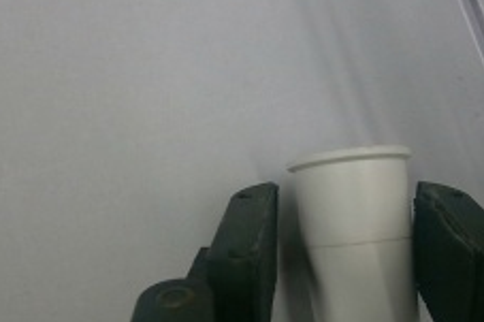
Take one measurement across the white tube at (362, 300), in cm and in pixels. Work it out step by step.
True size ≈ 1.7 cm
Edge pixels: (314, 304), (413, 296)
Apparent size = √((413 - 314)² + (304 - 296)²) = 99 px
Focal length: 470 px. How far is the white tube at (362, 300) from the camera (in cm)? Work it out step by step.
Distance = focal length × true size / apparent size = 470 × 1.7 / 99 = 8.1 cm
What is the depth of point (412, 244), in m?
0.08
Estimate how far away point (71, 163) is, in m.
0.11
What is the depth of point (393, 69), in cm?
11.7
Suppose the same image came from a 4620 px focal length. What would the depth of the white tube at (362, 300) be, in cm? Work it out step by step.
Distance = focal length × true size / apparent size = 4620 × 1.7 / 99 = 79.3 cm
